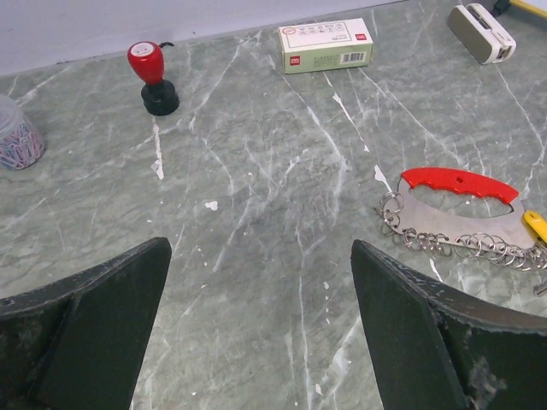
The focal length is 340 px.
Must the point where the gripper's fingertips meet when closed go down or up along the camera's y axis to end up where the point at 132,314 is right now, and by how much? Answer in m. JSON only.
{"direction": "down", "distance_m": 0.018}

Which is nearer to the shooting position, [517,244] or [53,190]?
[517,244]

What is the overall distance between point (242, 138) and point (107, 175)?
15.0 centimetres

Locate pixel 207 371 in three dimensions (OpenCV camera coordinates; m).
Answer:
(-0.051, 0.129, 0.262)

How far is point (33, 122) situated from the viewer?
392mm

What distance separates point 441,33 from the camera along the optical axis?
1.565ft

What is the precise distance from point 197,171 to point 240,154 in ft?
0.167

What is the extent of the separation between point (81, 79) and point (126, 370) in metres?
0.438

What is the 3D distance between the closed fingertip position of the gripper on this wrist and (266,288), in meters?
0.154

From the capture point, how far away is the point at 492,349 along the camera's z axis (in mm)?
53

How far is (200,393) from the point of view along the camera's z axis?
254 mm

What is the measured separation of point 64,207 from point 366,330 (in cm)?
32.5

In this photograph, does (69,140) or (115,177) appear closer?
(115,177)

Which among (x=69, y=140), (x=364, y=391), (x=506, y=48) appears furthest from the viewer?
(x=506, y=48)

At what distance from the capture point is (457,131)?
38.5cm

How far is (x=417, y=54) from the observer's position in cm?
45.4

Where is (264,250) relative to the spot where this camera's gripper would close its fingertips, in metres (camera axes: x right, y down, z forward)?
(-0.009, 0.021, 0.163)

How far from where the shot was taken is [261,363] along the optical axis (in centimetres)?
26.4

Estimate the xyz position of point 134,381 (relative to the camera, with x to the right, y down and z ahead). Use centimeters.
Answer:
(-4.8, 6.1, 11.6)

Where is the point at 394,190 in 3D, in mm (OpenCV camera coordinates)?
(125, -17, 344)

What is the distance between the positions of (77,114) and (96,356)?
391 mm

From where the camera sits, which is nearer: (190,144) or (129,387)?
(129,387)

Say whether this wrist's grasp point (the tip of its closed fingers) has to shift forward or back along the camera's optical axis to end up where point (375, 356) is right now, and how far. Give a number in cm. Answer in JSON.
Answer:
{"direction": "back", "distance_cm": 3.5}

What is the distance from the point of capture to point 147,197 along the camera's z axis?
34.0 centimetres

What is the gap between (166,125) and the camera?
0.390 metres

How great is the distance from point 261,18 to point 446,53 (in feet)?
0.889

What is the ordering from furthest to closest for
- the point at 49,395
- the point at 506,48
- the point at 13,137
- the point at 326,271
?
1. the point at 506,48
2. the point at 13,137
3. the point at 326,271
4. the point at 49,395
